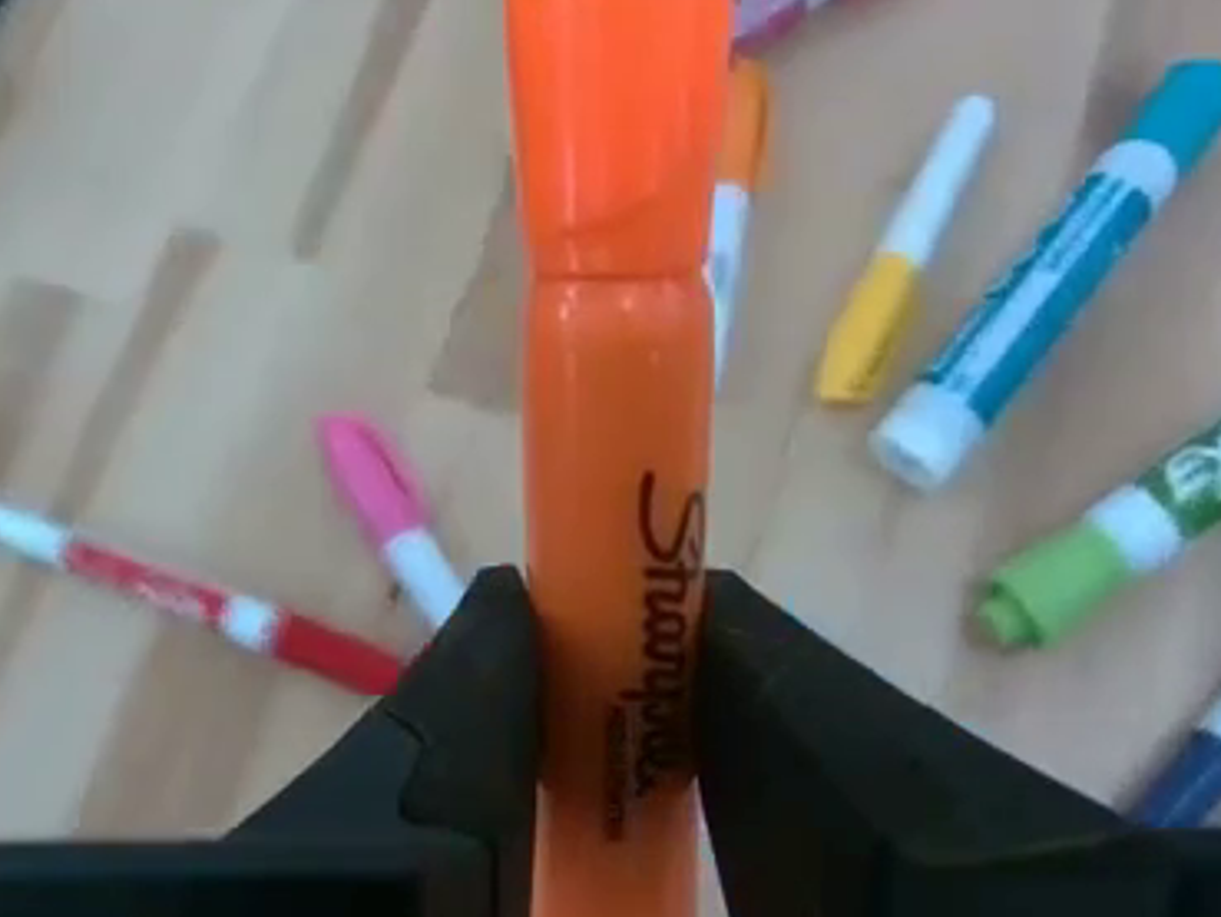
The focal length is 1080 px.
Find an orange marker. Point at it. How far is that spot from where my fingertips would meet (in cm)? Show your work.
Where the fingertips would meet: pixel (611, 603), depth ≈ 10.9 cm
Orange marker: pixel (610, 484), depth ≈ 8.5 cm
Forward = object depth − fingertip depth = 8.5 − 10.9 = -2.4 cm
Right of the fingertips ≈ -0.2 cm
Down from the fingertips ≈ -1.3 cm
Straight-line distance = √(forward² + right² + down²) = √((-2.4)² + (-0.2)² + (-1.3)²) = 2.7 cm
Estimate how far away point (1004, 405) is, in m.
0.23
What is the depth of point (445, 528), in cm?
25.2
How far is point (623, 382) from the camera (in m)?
0.08
